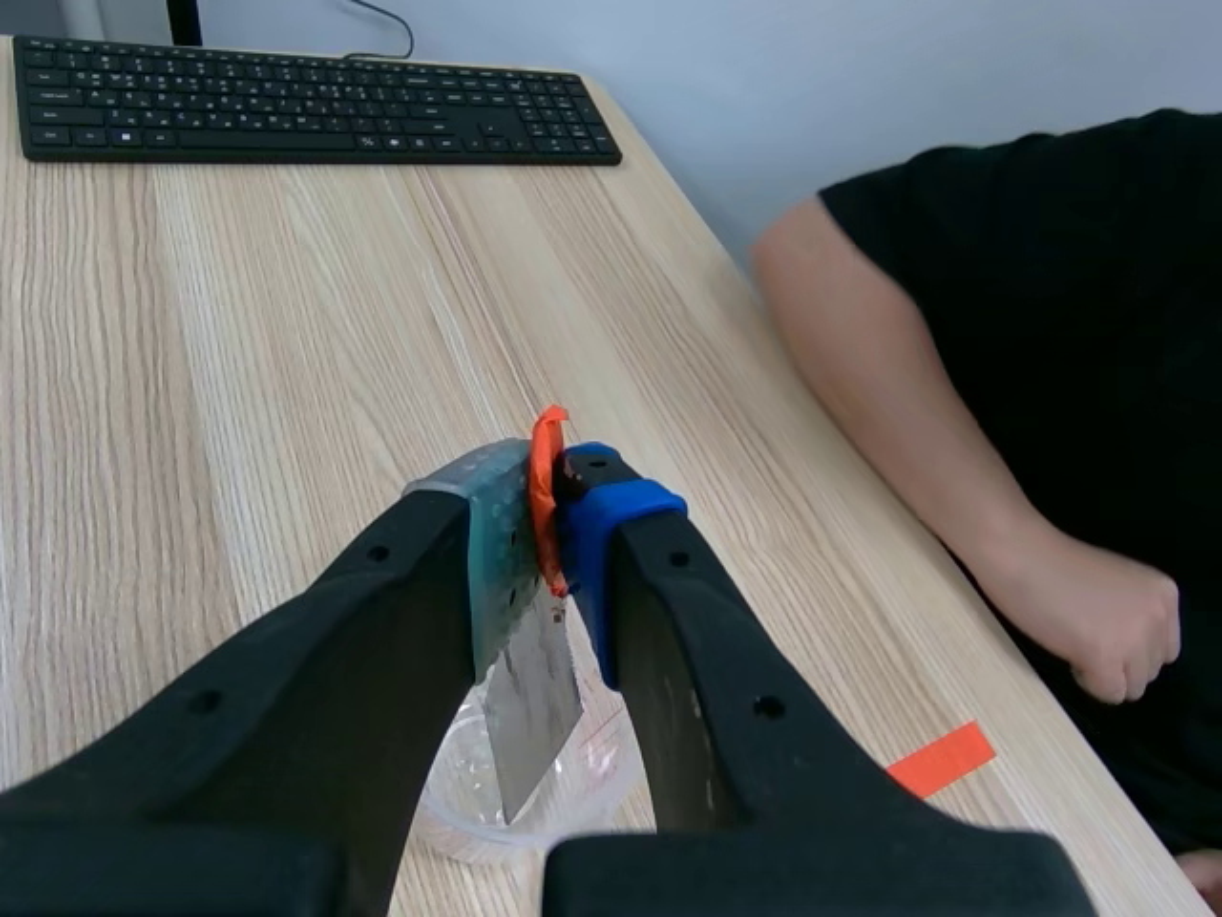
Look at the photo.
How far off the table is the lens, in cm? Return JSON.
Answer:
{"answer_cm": 33.9}
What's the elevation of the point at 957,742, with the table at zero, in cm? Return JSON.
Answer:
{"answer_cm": 0.0}
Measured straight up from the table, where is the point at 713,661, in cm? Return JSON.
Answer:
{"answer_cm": 27.5}
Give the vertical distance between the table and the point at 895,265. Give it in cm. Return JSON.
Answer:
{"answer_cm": 9.7}
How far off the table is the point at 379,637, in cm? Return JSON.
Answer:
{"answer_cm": 26.0}
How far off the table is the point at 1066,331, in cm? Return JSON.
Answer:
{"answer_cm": 11.0}
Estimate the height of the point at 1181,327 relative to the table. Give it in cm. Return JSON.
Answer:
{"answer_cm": 15.2}
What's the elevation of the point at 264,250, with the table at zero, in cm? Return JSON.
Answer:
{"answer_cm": 0.0}
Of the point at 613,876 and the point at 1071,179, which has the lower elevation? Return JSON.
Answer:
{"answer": "point at 1071,179"}
